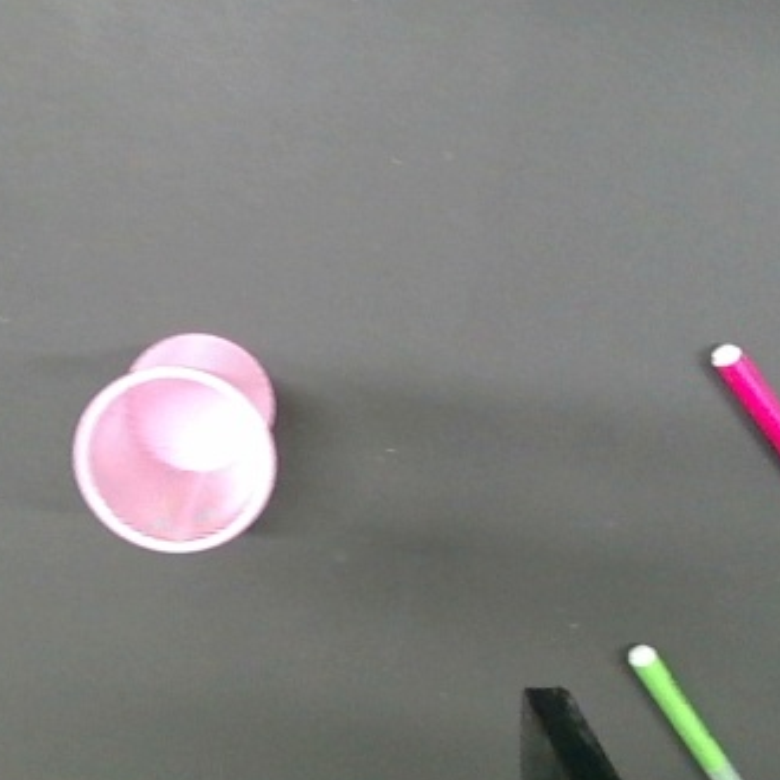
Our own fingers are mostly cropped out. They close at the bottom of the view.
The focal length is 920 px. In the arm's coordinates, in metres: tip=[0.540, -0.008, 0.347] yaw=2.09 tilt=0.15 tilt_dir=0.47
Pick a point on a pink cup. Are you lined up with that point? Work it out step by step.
Pink cup: at (169, 455)
Where the gripper would land: (300, 367)
Error right in the picture ≈ -0.073 m
Error up in the picture ≈ -0.046 m
Picture right, in the arm's axes = (cos(yaw), sin(yaw)) = (cos(2.09), sin(2.09)) = (-0.496, 0.868)
Picture up, in the arm's axes = (-sin(yaw), cos(yaw)) = (-0.868, -0.496)
Move = error right * picture right + error up * picture up = -0.073 * (-0.496, 0.868) + (-0.046) * (-0.868, -0.496) = (0.076, -0.041) m
New position = tip + move = (0.540, -0.008) + (0.076, -0.041) = (0.616, -0.049) m
Distance to move = sqrt(0.076^2 + (-0.041)^2) = 0.086 m
Lined up (within 0.02 m)? 0.086 >= 0.02, so no
